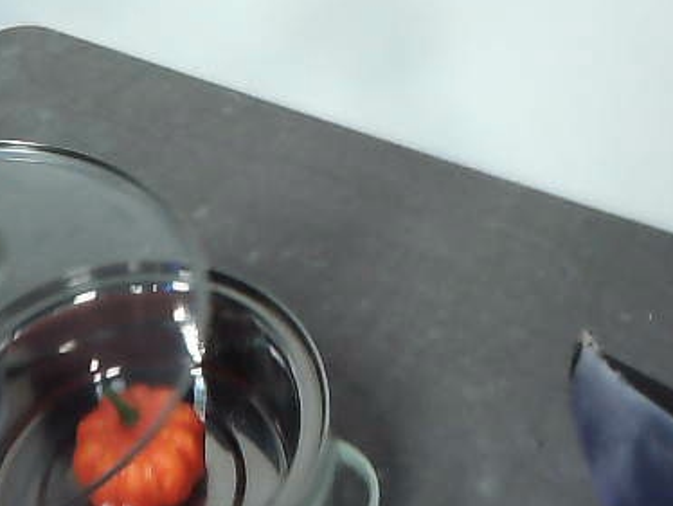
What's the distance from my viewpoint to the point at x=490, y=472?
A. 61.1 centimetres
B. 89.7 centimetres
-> A
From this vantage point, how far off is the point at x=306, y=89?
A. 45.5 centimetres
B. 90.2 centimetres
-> B
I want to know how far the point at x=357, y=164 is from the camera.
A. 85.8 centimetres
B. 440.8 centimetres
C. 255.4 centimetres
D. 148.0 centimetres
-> A
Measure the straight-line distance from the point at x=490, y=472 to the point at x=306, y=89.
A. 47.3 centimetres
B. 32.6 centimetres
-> A
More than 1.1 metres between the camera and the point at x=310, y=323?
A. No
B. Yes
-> A
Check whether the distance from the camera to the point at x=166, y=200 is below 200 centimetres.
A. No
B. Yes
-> B
